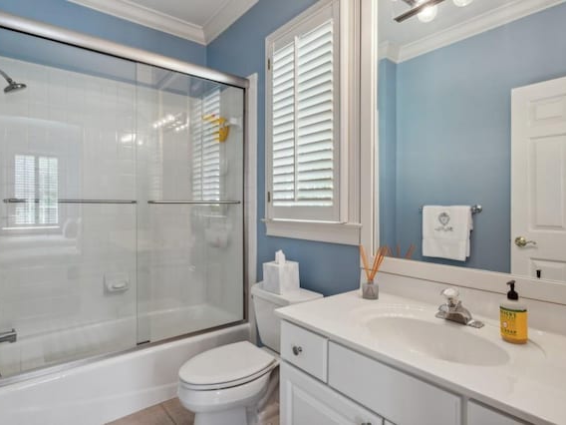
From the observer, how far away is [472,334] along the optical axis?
1.01 meters

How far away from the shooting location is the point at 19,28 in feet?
5.09

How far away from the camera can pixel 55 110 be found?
2130 millimetres

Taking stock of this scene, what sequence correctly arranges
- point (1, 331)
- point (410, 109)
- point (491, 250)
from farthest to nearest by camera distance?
point (1, 331) → point (410, 109) → point (491, 250)

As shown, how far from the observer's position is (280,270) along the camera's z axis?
1.75 meters

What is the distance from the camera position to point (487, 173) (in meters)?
1.16

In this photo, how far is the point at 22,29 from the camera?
1.56 m

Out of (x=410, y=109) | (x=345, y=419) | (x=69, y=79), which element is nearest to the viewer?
(x=345, y=419)

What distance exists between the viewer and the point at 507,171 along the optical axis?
3.65 ft

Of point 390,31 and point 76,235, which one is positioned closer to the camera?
point 390,31

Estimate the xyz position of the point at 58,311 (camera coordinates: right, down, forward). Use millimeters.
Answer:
(-1461, 644, 2127)

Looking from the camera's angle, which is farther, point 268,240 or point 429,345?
point 268,240

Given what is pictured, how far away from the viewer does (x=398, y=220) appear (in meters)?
1.45

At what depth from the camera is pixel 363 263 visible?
1531 mm

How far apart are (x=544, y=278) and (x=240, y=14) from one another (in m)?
2.39

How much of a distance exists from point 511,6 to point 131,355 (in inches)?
89.9

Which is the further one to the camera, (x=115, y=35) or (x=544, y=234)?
(x=115, y=35)

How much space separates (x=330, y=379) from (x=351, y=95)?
3.99 ft

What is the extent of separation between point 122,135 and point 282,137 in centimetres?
120

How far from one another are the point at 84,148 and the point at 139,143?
0.35 meters

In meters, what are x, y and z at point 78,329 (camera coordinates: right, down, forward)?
(-1.33, 0.76, 2.12)

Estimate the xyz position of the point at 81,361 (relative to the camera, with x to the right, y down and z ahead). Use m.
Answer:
(-1.05, 0.77, 1.70)

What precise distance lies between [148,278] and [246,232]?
30.1 inches
